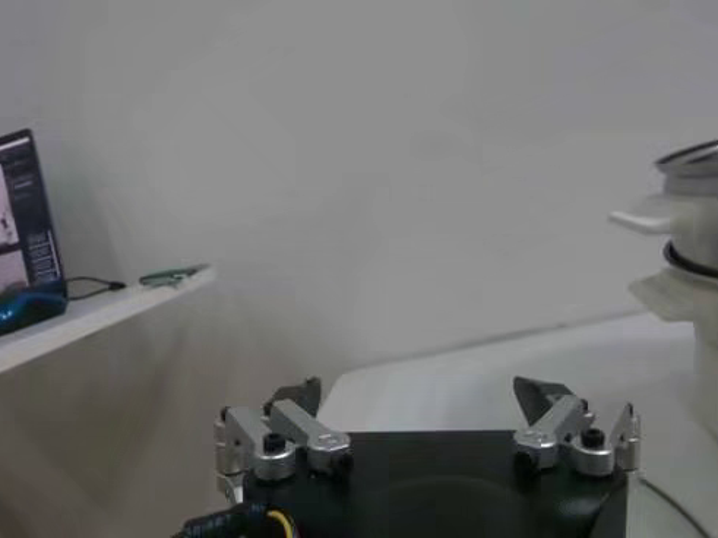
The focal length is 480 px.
[request] How far from the camera would you say the surface at (641,114) is?
[reply] approximately 23.1 in
[request] Looking at this photo, what's the depth of the surface at (237,44)?
[reply] approximately 27.3 in
[request] Between the surface at (259,249) and the surface at (356,399), which is nearer the lens?
[reply] the surface at (356,399)
[request] please estimate depth for the surface at (562,277)
[reply] approximately 25.7 in
[request] I'm trying to tell which is farther from the camera, the surface at (81,296) or the surface at (397,76).
[reply] the surface at (81,296)
